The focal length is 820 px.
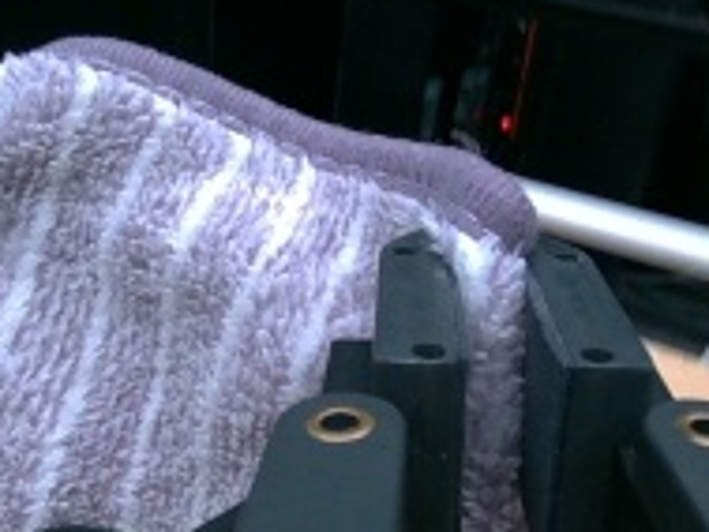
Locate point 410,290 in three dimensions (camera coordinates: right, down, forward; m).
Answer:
(0.006, 0.003, 0.089)

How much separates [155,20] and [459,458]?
1.495 metres

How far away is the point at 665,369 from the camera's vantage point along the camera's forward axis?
490mm

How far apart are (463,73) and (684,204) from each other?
0.636 meters

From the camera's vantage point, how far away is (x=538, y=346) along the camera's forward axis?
0.283 ft

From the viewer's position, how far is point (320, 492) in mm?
61

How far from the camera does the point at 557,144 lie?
1.980m

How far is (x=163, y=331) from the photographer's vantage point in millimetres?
107

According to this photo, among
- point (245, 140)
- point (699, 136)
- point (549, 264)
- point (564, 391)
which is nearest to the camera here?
point (564, 391)

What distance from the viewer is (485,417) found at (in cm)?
9.2

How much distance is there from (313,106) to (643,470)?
1746mm

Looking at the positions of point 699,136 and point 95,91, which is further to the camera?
point 699,136

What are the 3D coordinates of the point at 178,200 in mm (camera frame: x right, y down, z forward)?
(-24, -9, 114)

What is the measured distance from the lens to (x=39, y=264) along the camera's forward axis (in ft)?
0.370

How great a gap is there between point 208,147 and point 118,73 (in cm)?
2.1

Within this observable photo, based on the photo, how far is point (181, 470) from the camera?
0.103 metres

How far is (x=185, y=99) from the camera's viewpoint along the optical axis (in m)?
0.126

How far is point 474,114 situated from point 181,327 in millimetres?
2042

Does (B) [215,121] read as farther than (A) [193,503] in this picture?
Yes

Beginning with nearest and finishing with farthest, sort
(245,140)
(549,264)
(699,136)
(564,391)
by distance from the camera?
1. (564,391)
2. (549,264)
3. (245,140)
4. (699,136)

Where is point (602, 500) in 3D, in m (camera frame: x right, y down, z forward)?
(0.024, 0.023, 0.077)

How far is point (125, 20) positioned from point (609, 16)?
31.93 inches

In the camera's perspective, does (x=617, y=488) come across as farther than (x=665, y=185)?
No
